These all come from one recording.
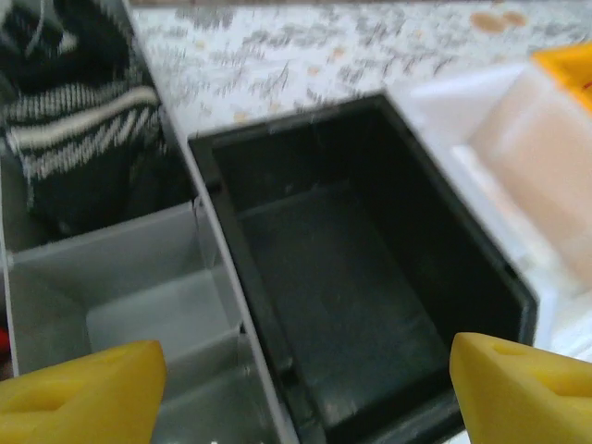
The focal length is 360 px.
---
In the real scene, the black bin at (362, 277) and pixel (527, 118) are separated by 0.166 m, point to point.
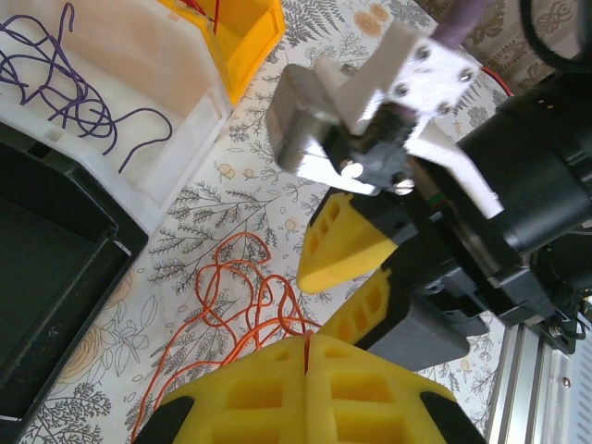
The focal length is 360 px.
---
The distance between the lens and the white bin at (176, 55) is 0.242 m.
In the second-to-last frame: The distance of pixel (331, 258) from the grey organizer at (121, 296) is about 0.131 m.
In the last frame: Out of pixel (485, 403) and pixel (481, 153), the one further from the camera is pixel (485, 403).
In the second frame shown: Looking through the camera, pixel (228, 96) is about 0.269 m away.
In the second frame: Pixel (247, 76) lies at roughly 0.292 m from the camera.
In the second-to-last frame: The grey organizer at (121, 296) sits 0.207 m from the camera.
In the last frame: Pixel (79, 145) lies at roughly 0.171 m from the camera.
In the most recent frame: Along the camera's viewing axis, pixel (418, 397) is 0.062 m out.
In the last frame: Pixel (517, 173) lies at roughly 0.136 m from the camera.
